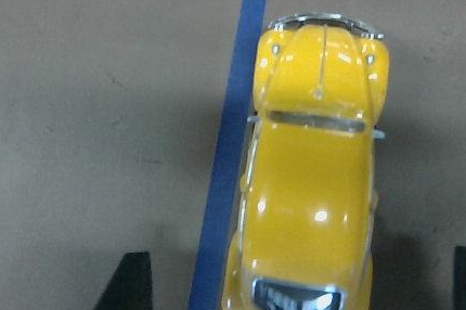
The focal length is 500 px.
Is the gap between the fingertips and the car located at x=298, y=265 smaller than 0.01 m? No.
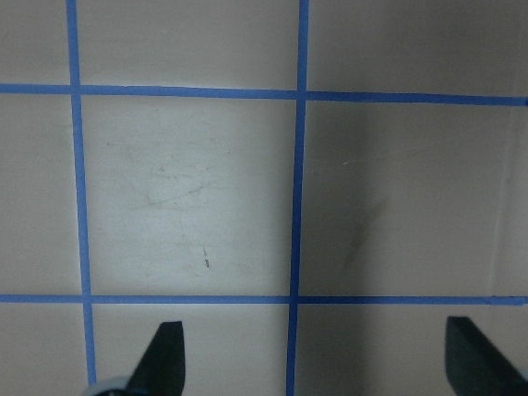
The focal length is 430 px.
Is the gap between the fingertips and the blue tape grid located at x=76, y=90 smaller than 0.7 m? Yes.
